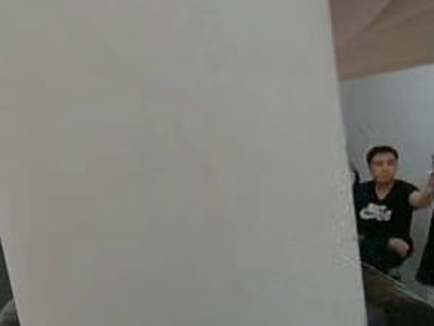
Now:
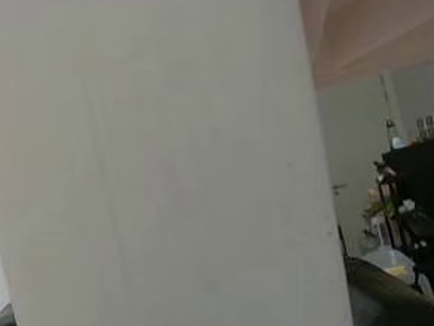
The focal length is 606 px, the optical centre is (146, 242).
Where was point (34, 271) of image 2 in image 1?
moved
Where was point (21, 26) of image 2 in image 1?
out of view
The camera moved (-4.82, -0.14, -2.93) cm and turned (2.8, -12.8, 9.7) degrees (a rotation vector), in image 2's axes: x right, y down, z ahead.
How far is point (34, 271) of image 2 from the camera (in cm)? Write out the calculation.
In image 1: it moved, so can't triangulate
Depth by eye: about 6.1 cm
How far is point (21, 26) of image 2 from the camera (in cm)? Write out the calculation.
In image 1: out of view, so can't triangulate
Depth by eye: about 5.7 cm
